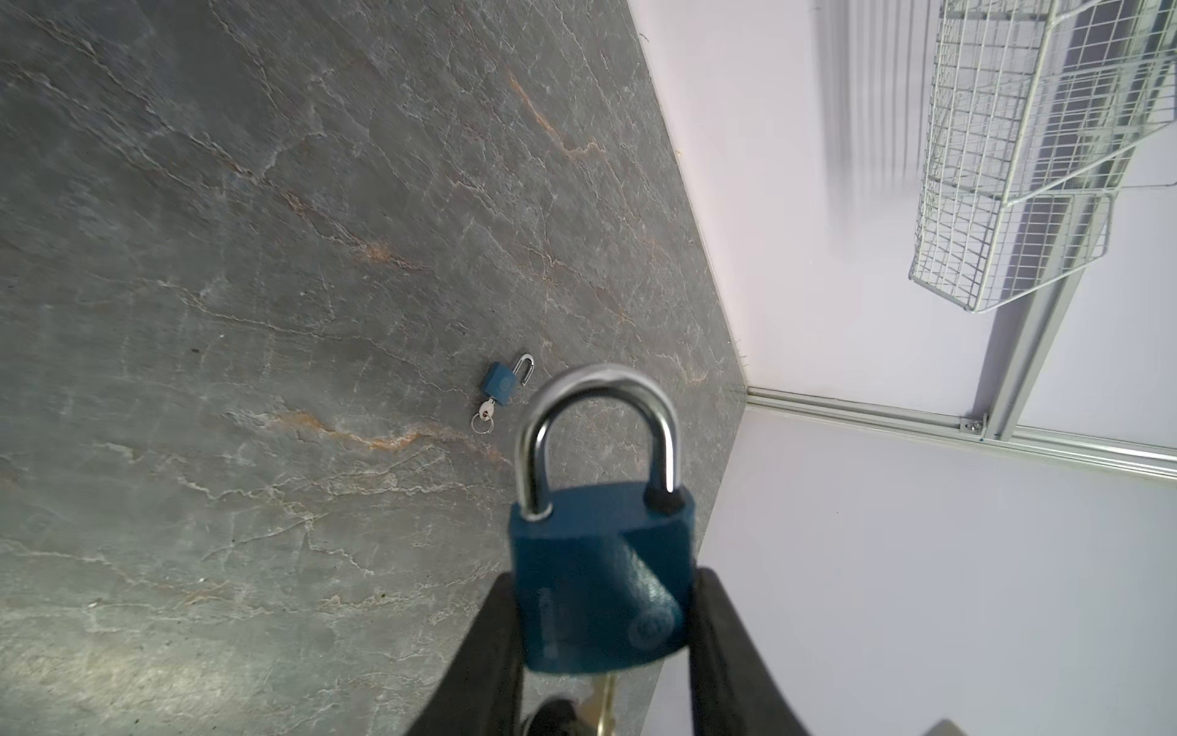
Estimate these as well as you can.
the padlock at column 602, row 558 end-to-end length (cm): 6
